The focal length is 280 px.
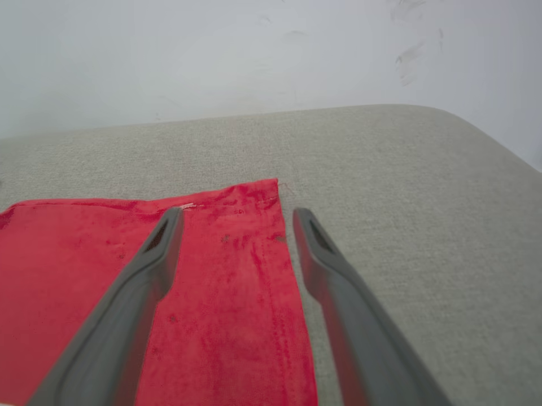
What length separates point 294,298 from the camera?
16.8cm

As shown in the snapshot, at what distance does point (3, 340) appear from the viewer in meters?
0.137

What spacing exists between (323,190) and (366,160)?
0.068 metres

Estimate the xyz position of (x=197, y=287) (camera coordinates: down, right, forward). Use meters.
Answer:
(0.053, -0.046, 0.169)

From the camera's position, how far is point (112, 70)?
18.12 inches

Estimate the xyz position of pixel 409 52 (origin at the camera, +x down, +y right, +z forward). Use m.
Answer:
(-0.273, 0.248, 0.522)

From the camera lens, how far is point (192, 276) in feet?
0.571

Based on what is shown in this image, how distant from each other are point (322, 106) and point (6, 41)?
58.5cm

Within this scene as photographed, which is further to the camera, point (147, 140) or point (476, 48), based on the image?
point (476, 48)

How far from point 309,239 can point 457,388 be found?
0.122 m

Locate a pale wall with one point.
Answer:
(214, 56)

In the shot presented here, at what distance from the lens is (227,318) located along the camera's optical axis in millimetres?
157

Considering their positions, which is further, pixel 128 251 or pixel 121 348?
pixel 128 251

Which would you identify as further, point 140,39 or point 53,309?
point 140,39

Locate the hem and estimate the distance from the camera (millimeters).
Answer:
(289, 264), 186 millimeters

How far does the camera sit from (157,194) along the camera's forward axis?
237mm

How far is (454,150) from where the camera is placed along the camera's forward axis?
307mm

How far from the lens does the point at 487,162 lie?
29.4 centimetres

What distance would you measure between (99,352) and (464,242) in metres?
0.231
